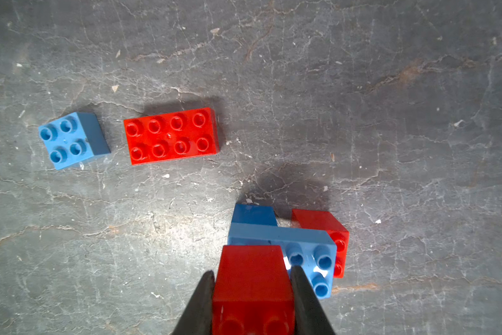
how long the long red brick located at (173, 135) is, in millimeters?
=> The object referred to as the long red brick located at (173, 135) is roughly 66 millimeters long.
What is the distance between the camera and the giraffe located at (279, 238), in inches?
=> From the lens, the giraffe located at (279, 238) is about 5.0 inches away.
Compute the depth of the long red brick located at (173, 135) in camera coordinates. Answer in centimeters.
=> The estimated depth of the long red brick located at (173, 135) from the camera is 15.4 centimeters.
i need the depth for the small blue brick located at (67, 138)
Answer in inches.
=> The small blue brick located at (67, 138) lies at roughly 6.1 inches from the camera.
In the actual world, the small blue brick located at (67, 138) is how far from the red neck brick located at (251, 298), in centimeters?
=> Going straight from the small blue brick located at (67, 138) to the red neck brick located at (251, 298) covers 17.0 centimeters.
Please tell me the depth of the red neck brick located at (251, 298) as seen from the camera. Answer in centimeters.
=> The camera sees the red neck brick located at (251, 298) at a depth of 7.2 centimeters.
